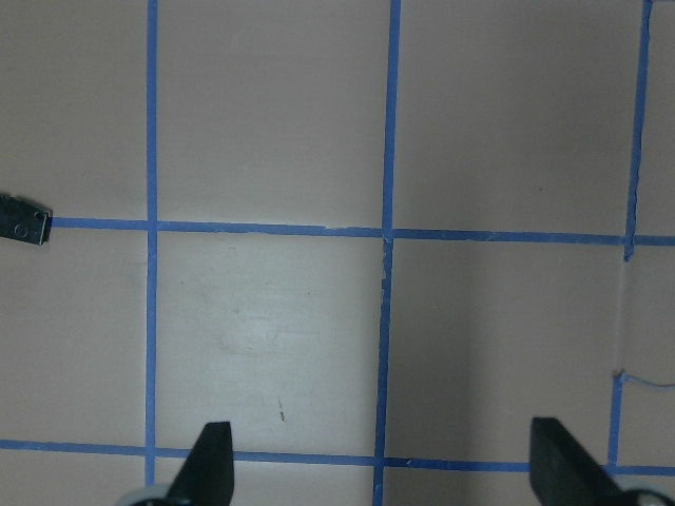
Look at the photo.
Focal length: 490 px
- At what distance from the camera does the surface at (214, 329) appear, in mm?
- 507 millimetres
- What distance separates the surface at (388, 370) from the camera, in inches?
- 19.9 inches
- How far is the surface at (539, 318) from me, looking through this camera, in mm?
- 499 millimetres
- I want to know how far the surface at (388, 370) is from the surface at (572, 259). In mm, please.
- 217 millimetres
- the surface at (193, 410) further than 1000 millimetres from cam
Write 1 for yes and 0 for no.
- 0
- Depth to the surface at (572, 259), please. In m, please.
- 0.494 metres
